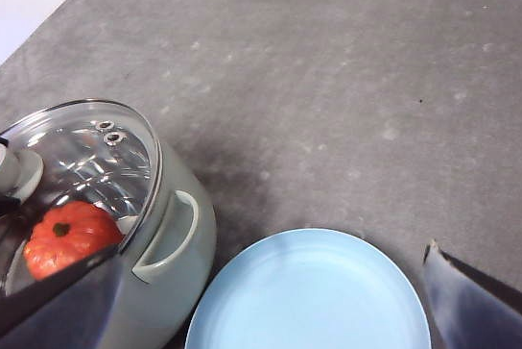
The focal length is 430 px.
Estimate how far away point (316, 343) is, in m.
0.36
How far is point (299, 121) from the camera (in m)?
0.52
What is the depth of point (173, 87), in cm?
63.7
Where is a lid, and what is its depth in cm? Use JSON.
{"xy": [97, 147], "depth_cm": 43.8}
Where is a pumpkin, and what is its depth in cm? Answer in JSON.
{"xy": [73, 231], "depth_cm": 37.5}
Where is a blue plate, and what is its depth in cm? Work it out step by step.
Location: (312, 303)
Opposite edges: (193, 316), (425, 316)
Apparent span = 425 - 193 = 232 px
Actual span ~ 19.6 cm
Distance from the camera = focal length * actual span / apparent span = 430 * 19.6 / 232 = 36.3 cm
